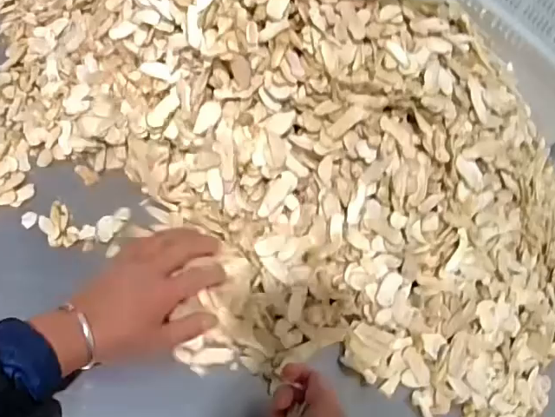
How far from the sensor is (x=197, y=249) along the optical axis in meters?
0.497

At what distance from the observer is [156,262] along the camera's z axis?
1.466 feet

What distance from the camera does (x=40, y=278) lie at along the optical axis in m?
0.482

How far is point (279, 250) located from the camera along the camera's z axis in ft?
1.782

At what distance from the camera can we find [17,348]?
1.153 ft
